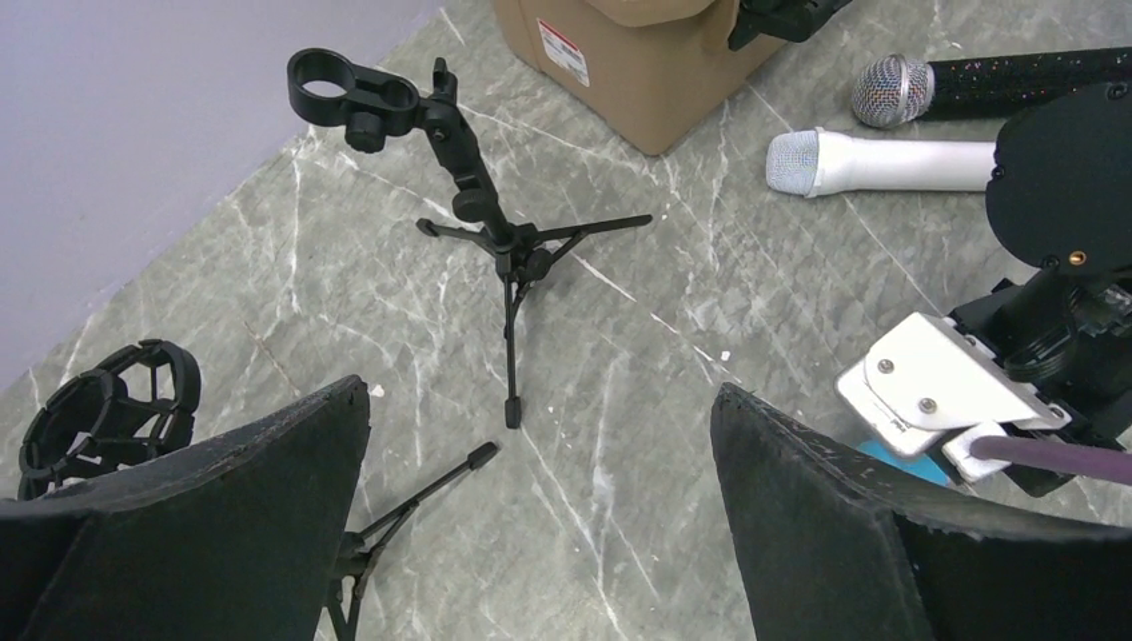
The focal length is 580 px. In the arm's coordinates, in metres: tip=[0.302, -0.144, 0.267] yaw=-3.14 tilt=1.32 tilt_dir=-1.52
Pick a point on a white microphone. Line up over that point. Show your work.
White microphone: at (881, 160)
Going straight down, the gripper lands at: (628, 510)
Gap right in the picture ≈ 0.189 m
Gap up in the picture ≈ 0.228 m
Picture right, in the arm's axes = (cos(yaw), sin(yaw)) = (cos(-3.14), sin(-3.14)) = (-1.000, -0.002)
Picture up, in the arm's axes = (-sin(yaw), cos(yaw)) = (0.002, -1.000)
Move = gap right × picture right + gap up × picture up = 0.189 × (-1.000, -0.002) + 0.228 × (0.002, -1.000) = (-0.189, -0.228) m
Target = tip + move = (0.302, -0.144) + (-0.189, -0.228) = (0.113, -0.372) m
Length of the move = √((-0.189)² + (-0.228)²) = 0.296 m
Lined up to begin with (within 0.02 m)? 0.296 ≥ 0.02, so no
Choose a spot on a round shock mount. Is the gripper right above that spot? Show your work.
Round shock mount: at (114, 407)
Going straight down, the gripper lands at: (628, 510)
Gap right in the picture ≈ -0.209 m
Gap up in the picture ≈ 0.023 m
Picture right, in the arm's axes = (cos(yaw), sin(yaw)) = (cos(-3.14), sin(-3.14)) = (-1.000, -0.002)
Picture up, in the arm's axes = (-sin(yaw), cos(yaw)) = (0.002, -1.000)
Move = gap right × picture right + gap up × picture up = -0.209 × (-1.000, -0.002) + 0.023 × (0.002, -1.000) = (0.209, -0.023) m
Target = tip + move = (0.302, -0.144) + (0.209, -0.023) = (0.511, -0.167) m
Length of the move = √(0.209² + (-0.023)²) = 0.210 m
Lined up (within 0.02 m)? 0.210 ≥ 0.02, so no
